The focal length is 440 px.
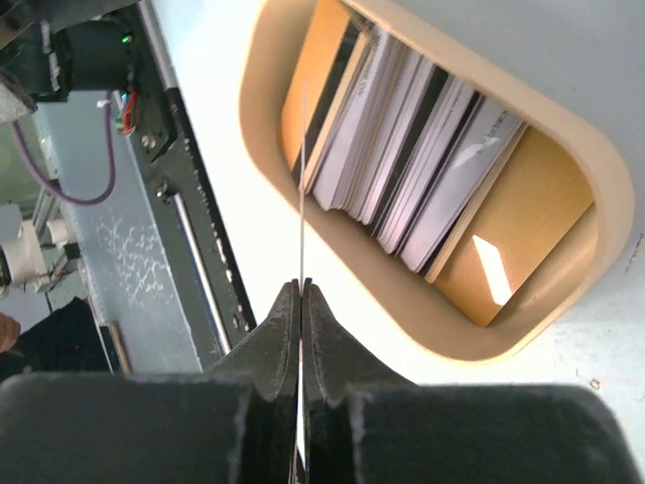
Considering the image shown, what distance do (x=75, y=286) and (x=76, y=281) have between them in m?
0.036

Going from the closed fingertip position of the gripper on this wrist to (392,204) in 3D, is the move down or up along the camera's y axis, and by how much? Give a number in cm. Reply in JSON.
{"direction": "up", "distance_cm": 3.4}

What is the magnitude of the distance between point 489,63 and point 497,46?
13mm

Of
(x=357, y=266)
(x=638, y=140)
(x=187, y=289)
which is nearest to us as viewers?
(x=638, y=140)

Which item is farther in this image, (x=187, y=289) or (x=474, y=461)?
(x=187, y=289)

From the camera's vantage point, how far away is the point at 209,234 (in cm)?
39.2

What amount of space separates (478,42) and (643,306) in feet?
0.392

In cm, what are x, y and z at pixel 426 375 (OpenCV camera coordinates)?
(5.8, 7.5, 24.4)

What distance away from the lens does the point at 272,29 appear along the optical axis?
0.213m

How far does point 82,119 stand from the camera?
594 millimetres

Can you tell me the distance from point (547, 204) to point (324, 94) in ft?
0.350

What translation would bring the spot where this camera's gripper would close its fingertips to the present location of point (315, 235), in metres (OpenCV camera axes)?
(0.004, -0.020, 0.068)

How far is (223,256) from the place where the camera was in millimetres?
383

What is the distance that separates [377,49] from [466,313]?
12.0 centimetres

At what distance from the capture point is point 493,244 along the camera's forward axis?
7.21 inches

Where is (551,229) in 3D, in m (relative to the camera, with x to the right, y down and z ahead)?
(0.085, -0.005, 0.165)

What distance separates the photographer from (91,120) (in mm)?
566

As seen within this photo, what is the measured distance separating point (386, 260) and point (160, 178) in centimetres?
30.1

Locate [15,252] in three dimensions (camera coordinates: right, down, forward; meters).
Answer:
(-0.685, 0.024, 0.935)

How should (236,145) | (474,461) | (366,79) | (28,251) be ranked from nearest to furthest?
1. (474,461)
2. (366,79)
3. (236,145)
4. (28,251)

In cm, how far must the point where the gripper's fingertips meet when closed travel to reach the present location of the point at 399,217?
7.3

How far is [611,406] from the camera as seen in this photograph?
0.177 m

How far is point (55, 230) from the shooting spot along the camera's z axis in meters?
0.825

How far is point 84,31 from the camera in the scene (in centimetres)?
36.5

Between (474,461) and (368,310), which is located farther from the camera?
(368,310)

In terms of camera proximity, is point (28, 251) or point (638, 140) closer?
point (638, 140)

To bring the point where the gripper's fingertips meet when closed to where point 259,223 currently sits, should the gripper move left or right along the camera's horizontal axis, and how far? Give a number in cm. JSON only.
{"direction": "left", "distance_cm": 4.1}
